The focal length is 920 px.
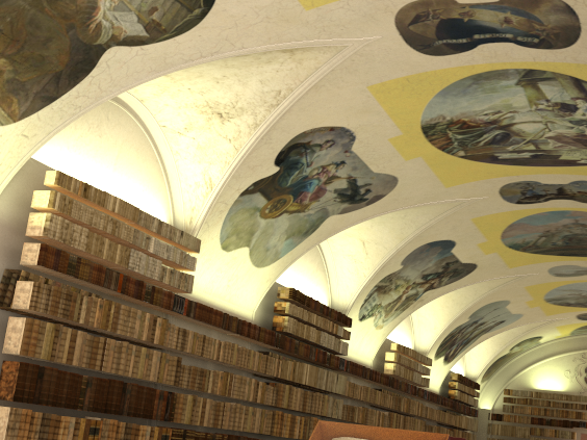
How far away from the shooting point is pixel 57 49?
10997 mm

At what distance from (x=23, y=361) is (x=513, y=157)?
32.3 ft

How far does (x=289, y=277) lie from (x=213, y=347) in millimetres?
4845

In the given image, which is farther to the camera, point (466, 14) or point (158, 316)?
point (158, 316)

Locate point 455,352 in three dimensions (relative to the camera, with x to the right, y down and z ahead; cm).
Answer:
(563, 460, 3193)

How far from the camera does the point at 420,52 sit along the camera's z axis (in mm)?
13337

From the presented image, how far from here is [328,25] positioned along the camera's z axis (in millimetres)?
12430

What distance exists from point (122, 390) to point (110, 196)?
111 inches

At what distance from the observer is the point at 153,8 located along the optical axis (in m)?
11.2

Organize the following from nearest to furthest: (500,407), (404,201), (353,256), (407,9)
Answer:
(407,9)
(404,201)
(353,256)
(500,407)

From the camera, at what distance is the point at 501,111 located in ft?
50.4

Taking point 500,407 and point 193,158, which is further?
point 500,407

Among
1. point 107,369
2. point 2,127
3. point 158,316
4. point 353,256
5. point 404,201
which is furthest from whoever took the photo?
point 353,256

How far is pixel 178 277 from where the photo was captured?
580 inches

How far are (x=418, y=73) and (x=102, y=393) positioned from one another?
661cm

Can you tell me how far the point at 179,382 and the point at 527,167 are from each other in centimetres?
802

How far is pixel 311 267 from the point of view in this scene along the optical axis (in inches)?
851

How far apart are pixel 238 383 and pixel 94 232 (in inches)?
197

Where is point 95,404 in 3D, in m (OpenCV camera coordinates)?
(-2.72, 2.53, 12.71)

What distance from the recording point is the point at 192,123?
14.8 metres

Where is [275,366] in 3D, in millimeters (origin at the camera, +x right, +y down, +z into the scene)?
(-360, 2909, 18266)

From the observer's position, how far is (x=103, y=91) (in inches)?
472

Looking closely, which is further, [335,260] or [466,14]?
[335,260]
